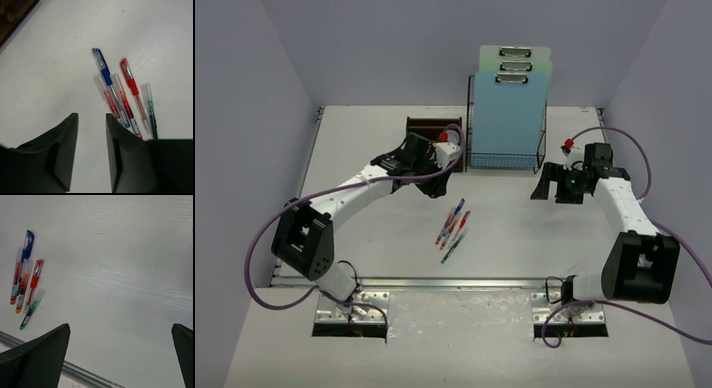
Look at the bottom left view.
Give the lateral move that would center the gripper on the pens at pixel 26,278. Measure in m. left 0.188m
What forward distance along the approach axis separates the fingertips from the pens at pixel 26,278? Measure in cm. approx. 18.2cm
